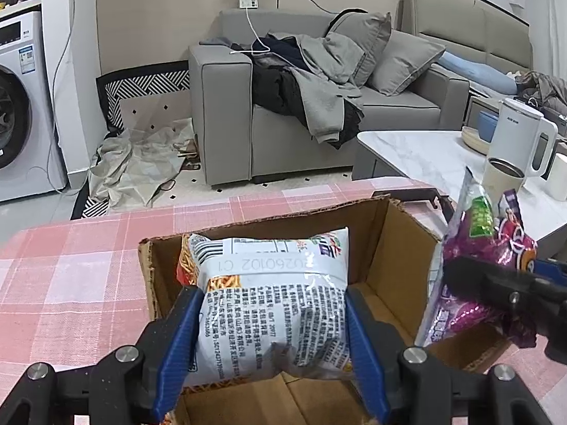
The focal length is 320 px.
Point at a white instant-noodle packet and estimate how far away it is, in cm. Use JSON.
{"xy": [273, 311], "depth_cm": 10.4}
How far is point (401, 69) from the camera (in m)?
1.765
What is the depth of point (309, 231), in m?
0.276
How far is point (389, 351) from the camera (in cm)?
7.9
